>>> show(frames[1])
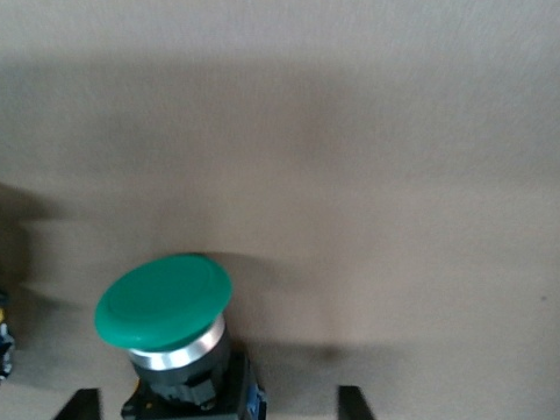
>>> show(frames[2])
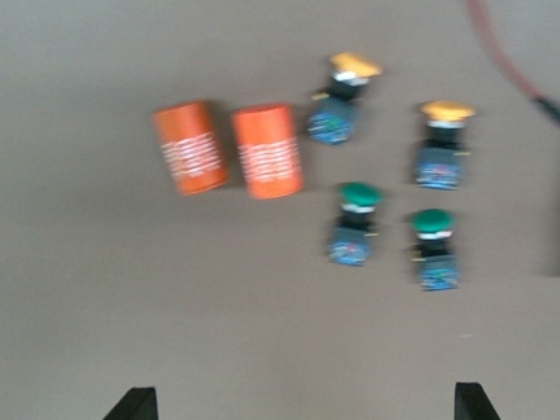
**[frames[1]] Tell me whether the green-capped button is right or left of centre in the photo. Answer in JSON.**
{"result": "left"}

